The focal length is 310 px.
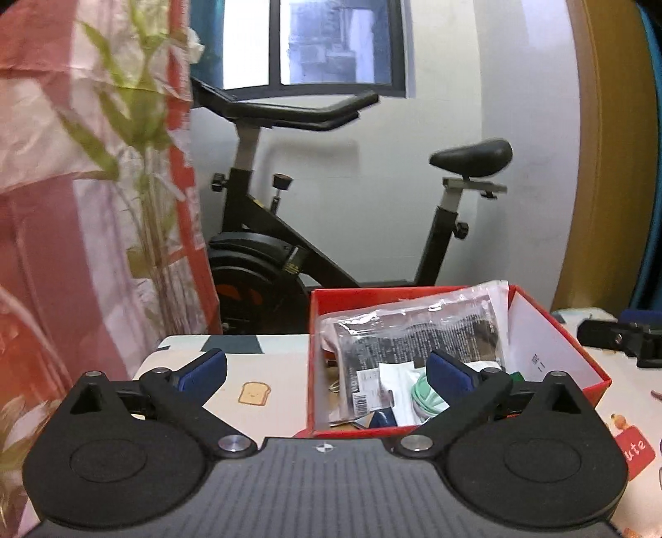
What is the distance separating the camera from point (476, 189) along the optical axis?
0.773 metres

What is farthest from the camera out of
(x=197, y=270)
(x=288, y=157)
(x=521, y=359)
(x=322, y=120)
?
(x=288, y=157)

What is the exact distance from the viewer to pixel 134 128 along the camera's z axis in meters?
0.381

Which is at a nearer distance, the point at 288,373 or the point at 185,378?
the point at 185,378

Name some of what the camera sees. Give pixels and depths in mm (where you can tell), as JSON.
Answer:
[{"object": "table cover", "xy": [257, 393], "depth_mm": 394}, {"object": "green coiled cable", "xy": [418, 393]}, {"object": "red box", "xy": [558, 332], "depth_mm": 298}, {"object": "black exercise bike", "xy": [290, 256], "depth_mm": 838}]

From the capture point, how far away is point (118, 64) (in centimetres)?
29.5

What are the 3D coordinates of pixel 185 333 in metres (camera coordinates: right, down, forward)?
(-0.293, 0.114, 0.587)

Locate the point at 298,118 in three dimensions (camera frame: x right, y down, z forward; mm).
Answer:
(-53, -299, 520)

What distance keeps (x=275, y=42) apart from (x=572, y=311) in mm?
1330

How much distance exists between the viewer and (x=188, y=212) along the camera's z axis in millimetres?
618

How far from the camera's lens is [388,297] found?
1.306ft

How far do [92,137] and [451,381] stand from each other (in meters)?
0.458

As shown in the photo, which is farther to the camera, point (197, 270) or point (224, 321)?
point (224, 321)

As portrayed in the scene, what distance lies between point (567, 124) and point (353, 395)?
76.8 cm

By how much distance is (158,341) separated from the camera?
1.595 feet

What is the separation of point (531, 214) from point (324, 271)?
2.075 ft

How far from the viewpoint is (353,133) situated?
3.222 feet

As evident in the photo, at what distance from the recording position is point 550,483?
3.7 centimetres
